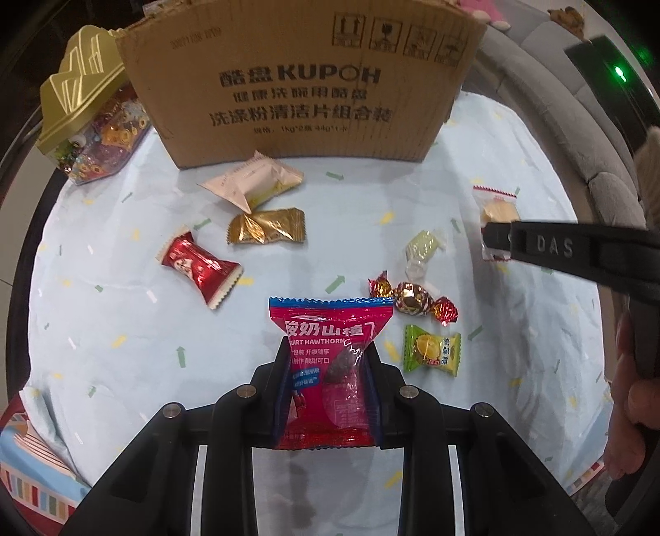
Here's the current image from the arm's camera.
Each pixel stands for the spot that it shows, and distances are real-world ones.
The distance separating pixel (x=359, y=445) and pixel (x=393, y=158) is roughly 21.7 cm.
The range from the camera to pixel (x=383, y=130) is 17.1 cm.
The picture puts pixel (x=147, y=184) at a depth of 19.1 cm.
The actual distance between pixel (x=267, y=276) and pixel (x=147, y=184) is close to 16.5 cm.
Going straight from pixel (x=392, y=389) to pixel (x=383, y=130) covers 18.1 cm.
